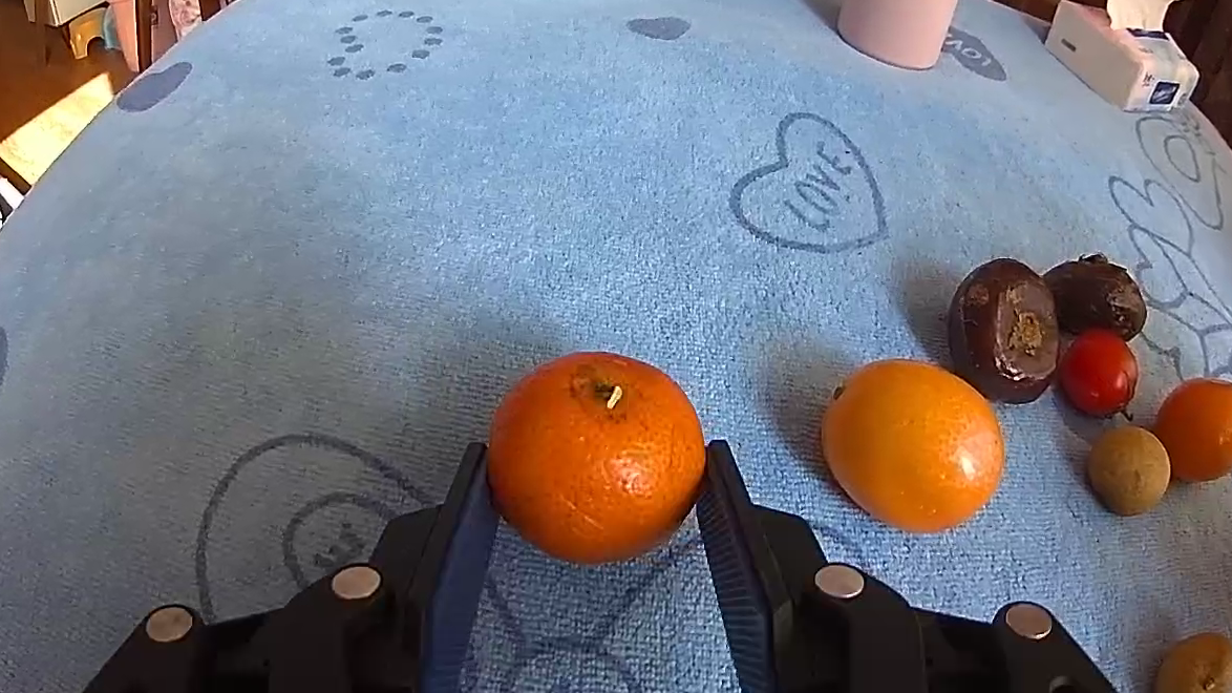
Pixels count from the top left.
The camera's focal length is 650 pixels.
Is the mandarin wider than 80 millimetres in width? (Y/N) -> N
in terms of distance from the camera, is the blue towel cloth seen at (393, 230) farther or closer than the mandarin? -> farther
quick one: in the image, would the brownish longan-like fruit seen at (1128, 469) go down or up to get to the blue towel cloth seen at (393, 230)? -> up
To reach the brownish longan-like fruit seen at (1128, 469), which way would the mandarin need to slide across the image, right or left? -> right
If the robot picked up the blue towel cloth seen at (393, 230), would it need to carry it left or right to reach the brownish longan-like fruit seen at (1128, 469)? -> right
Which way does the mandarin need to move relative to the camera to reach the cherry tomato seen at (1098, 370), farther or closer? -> farther
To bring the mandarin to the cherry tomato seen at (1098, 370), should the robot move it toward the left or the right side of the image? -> right
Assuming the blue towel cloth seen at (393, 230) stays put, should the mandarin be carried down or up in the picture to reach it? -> up
